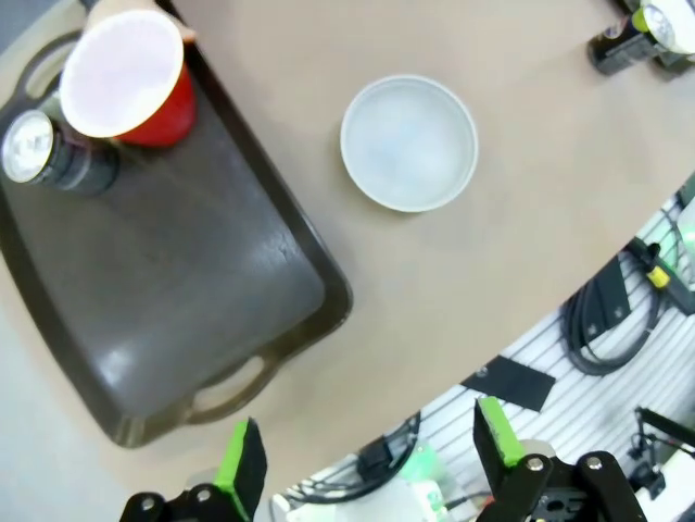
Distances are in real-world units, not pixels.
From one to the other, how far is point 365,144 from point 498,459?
0.939 ft

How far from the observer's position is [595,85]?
351 millimetres

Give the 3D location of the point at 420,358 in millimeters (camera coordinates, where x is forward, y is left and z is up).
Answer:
(370, -79, -86)

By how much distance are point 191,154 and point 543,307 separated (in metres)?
0.37

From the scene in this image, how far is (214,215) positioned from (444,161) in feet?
0.69

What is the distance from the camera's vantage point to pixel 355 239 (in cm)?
35.6

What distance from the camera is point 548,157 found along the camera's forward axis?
35.6 centimetres

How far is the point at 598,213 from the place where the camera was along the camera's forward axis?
36.5cm

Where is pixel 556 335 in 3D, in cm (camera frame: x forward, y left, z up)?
(58.3, -36.3, -11.0)

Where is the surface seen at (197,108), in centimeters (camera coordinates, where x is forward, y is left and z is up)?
(32.4, 13.0, 14.7)

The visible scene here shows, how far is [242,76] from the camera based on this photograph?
324 mm

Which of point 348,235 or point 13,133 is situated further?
point 348,235

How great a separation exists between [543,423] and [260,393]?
0.52 metres

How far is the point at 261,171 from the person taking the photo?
1.103 ft

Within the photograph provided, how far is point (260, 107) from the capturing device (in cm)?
33.0

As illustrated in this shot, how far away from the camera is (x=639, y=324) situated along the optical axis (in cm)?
58.4

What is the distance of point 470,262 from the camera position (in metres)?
0.36

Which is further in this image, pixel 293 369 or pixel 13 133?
pixel 293 369

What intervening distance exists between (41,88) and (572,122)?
0.56 m

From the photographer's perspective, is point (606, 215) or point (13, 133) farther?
point (606, 215)

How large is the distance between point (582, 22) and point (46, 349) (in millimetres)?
702
